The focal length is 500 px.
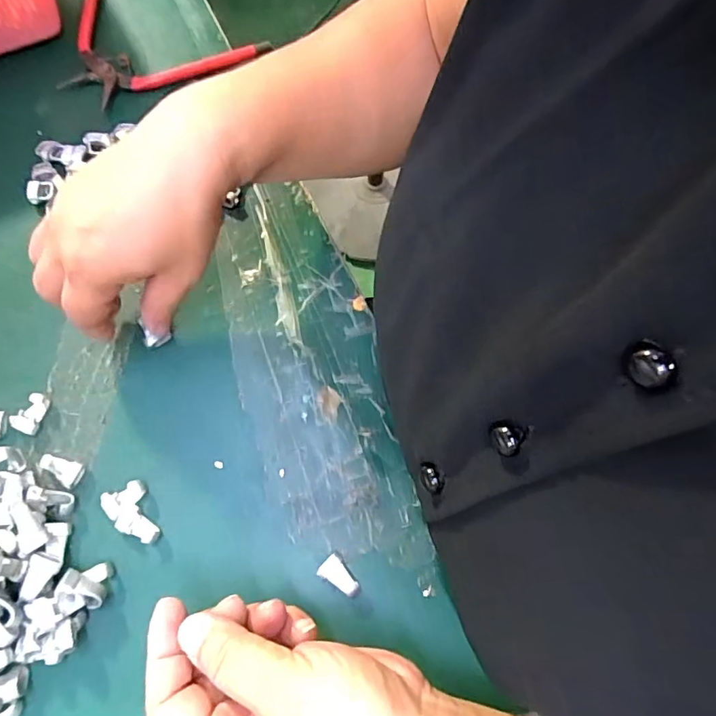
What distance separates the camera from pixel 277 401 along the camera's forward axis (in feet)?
0.97

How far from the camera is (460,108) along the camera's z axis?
0.19m

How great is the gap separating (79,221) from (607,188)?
0.21 metres

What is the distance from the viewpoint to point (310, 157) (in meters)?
0.28

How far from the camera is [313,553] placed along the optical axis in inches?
10.63

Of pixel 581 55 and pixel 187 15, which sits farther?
pixel 187 15

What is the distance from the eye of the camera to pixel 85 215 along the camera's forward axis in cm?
22.7

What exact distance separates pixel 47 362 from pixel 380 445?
0.21 meters

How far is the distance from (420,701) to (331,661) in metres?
0.04

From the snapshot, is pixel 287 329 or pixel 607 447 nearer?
pixel 607 447

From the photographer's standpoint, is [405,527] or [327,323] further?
[327,323]

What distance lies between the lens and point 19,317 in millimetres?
306

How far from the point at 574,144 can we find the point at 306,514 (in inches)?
8.52

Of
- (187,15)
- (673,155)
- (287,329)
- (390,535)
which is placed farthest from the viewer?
(187,15)

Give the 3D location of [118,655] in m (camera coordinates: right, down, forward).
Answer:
(-0.122, 0.152, 0.251)

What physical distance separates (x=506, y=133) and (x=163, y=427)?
0.23 metres

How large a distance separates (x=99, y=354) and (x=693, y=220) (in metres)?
0.30

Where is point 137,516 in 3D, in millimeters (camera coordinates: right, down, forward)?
(-119, 85, 266)

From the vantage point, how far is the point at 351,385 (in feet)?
0.99

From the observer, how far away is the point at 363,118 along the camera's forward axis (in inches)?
11.06

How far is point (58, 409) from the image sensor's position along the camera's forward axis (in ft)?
0.95

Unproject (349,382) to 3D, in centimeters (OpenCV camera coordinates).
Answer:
(-0.6, 1.5, 30.3)

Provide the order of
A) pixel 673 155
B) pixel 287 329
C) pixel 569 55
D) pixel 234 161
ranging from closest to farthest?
pixel 673 155 < pixel 569 55 < pixel 234 161 < pixel 287 329
